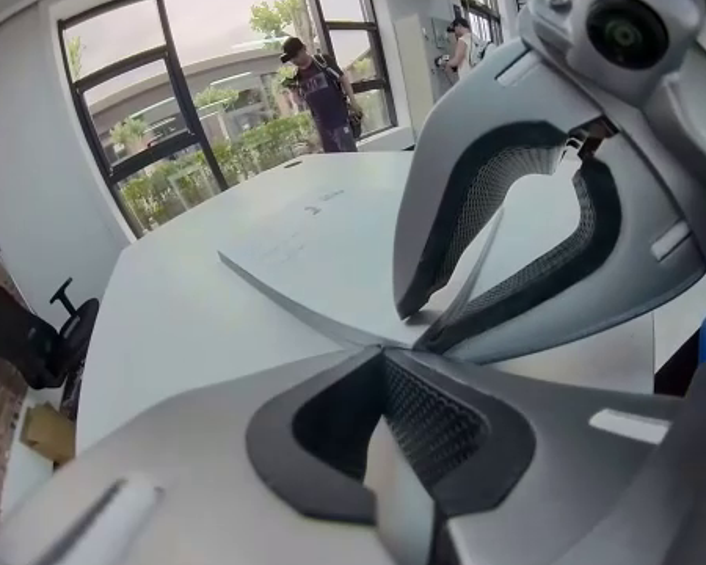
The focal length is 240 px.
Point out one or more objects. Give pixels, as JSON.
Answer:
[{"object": "big window", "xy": [239, 87]}]

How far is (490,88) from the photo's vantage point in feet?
0.23

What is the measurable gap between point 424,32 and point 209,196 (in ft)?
10.32

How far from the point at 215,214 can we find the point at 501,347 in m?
0.52

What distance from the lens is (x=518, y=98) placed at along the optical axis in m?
0.07

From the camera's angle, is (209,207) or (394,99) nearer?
(209,207)

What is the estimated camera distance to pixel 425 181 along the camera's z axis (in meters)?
0.10

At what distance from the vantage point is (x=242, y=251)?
245 mm

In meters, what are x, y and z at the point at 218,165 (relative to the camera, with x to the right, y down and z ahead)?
(-1.339, -1.075, 1.974)

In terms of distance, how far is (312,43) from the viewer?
1845mm

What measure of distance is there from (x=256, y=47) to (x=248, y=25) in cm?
25.9

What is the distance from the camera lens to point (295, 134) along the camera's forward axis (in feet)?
7.60

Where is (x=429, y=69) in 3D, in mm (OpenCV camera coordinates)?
(912, -2596, 2077)

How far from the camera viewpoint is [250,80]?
1753mm

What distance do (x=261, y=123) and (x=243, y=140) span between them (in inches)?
10.46

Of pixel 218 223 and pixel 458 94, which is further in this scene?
pixel 218 223

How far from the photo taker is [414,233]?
0.11 m

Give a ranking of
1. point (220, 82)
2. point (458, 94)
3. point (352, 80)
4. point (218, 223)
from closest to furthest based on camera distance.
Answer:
1. point (458, 94)
2. point (218, 223)
3. point (220, 82)
4. point (352, 80)
